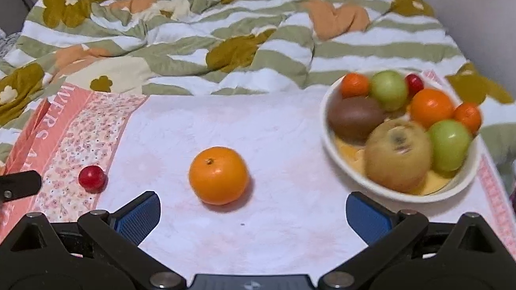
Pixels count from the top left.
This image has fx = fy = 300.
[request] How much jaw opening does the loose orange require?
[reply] 5.7 cm
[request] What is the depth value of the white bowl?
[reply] 23.4 cm
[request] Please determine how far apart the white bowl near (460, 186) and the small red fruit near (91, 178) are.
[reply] 40.1 cm
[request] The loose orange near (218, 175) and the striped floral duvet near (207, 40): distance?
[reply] 64.8 cm
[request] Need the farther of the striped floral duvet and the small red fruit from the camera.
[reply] the striped floral duvet
